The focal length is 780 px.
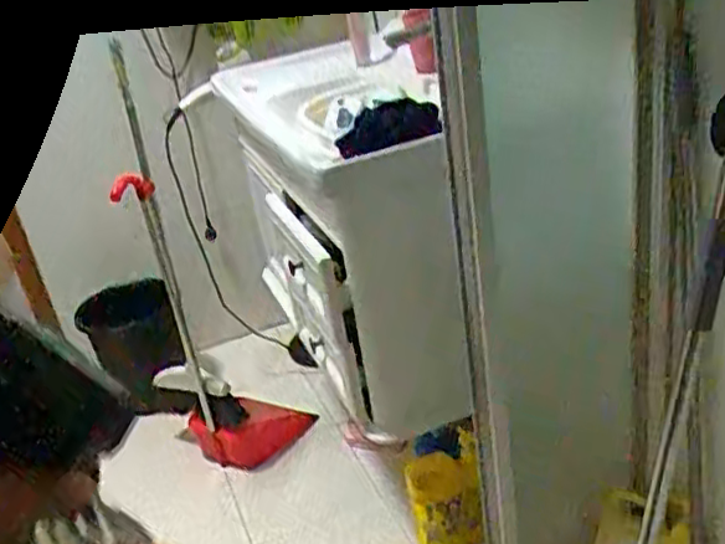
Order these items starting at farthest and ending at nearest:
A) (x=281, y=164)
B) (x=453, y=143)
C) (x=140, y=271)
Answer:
(x=140, y=271) > (x=281, y=164) > (x=453, y=143)

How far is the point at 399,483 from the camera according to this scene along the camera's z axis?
5.293 feet

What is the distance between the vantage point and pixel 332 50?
70.46 inches

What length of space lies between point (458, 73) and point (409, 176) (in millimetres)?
187

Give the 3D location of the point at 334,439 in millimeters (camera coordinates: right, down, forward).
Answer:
(-70, 418, 1945)

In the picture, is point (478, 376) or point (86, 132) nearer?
point (478, 376)

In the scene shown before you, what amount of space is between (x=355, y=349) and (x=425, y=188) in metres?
0.337

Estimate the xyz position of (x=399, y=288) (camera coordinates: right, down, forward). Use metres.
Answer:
(0.059, 0.027, 1.261)

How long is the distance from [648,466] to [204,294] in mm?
1250

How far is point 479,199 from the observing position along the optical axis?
1.004 m

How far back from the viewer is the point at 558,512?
150.7 centimetres

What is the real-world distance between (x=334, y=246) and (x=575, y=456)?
0.607 meters

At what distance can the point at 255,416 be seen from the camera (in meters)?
2.077

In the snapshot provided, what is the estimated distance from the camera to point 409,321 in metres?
1.274

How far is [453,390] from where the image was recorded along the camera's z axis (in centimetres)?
134.9

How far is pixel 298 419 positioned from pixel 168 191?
702 millimetres

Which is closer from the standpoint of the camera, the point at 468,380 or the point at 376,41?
the point at 468,380

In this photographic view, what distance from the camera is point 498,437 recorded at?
1371 mm

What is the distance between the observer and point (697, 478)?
4.152 ft

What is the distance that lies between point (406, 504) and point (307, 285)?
55.5 cm

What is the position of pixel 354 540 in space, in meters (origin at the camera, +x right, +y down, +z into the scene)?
(-0.018, 0.586, 1.693)

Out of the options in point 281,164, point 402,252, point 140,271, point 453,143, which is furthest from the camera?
point 140,271

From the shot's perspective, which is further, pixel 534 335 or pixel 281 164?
pixel 281 164
